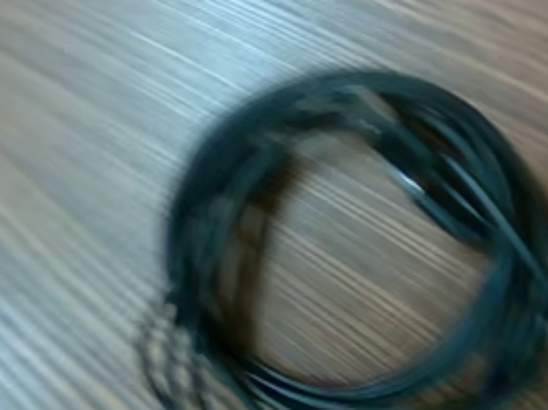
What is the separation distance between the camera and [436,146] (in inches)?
8.56

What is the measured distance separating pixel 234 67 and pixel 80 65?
70 millimetres

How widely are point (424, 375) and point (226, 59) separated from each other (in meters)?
0.130

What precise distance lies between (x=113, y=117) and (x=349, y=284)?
0.377 ft

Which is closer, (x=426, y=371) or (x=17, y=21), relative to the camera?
(x=426, y=371)

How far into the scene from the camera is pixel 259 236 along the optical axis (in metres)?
0.235

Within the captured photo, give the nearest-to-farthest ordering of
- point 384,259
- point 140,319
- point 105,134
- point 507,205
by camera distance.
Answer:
1. point 507,205
2. point 384,259
3. point 140,319
4. point 105,134

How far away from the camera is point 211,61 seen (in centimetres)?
25.4

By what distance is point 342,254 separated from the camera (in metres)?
0.224

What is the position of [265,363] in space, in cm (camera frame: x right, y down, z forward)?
(-0.3, 5.3, 22.5)

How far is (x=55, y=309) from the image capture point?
25.9cm

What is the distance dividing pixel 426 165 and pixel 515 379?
6.7 centimetres

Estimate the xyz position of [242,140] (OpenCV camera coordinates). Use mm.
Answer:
(-12, -23, 239)

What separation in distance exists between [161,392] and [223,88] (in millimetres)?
113

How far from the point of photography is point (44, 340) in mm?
258

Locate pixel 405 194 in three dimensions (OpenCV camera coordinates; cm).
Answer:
(4.1, -0.3, 22.1)

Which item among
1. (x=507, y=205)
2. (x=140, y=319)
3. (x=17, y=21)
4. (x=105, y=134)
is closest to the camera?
(x=507, y=205)

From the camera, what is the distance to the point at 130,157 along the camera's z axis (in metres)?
0.259

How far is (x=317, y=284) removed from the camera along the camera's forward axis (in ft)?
0.738

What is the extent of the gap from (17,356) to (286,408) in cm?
11.5

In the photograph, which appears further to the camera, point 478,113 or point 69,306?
point 69,306

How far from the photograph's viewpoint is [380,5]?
23.6 centimetres
